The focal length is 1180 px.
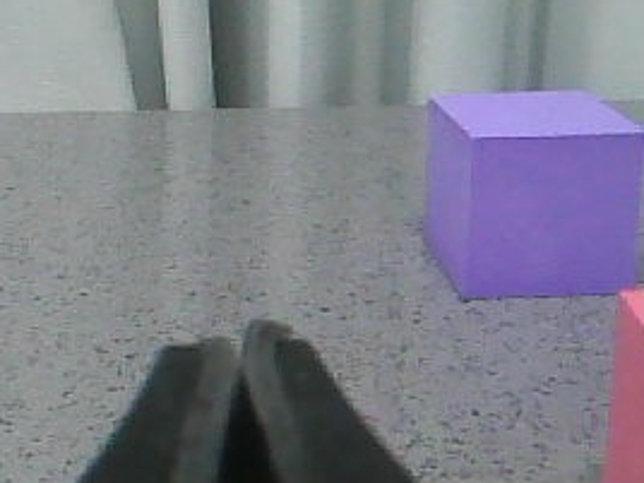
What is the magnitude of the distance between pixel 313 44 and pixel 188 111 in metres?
0.08

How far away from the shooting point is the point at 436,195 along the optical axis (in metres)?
0.45

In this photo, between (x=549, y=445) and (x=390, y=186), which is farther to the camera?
(x=390, y=186)

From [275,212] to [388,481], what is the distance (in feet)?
1.36

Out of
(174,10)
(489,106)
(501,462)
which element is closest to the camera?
(501,462)

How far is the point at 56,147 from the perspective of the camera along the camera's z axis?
1.934 feet

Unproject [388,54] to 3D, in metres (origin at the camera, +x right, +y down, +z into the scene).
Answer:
(0.039, -0.111, 0.695)

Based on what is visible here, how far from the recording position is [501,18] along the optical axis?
68.1 cm

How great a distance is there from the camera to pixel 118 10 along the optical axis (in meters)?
0.66

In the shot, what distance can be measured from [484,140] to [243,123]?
0.26 metres

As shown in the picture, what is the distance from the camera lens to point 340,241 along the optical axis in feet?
1.55

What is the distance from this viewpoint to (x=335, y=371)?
0.37 metres

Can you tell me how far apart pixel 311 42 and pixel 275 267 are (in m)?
0.25

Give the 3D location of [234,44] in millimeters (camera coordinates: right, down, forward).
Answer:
(-50, -114, 672)

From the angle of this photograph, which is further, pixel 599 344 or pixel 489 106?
pixel 489 106

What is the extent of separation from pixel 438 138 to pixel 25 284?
163 mm

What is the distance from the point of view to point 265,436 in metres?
0.10

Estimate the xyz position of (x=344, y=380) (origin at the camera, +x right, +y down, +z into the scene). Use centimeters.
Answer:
(0.7, 4.2, 36.4)

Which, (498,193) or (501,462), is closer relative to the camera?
(501,462)

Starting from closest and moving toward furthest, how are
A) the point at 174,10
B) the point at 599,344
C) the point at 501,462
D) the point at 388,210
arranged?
the point at 501,462, the point at 599,344, the point at 388,210, the point at 174,10

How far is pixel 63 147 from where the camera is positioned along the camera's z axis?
590mm

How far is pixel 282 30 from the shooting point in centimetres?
66.1
